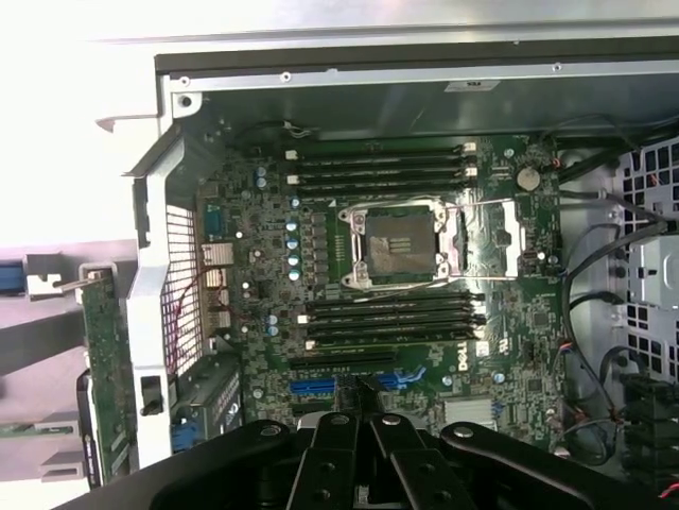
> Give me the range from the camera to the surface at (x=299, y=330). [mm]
Approximately 356 millimetres.
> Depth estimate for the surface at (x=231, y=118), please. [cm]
Approximately 26.6 centimetres.
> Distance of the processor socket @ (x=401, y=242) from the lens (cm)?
Approximately 35.6 centimetres.
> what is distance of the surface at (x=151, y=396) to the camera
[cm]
Approximately 20.7 centimetres.
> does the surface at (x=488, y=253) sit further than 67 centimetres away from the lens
Nope.
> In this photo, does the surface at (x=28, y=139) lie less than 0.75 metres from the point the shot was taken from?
Yep.
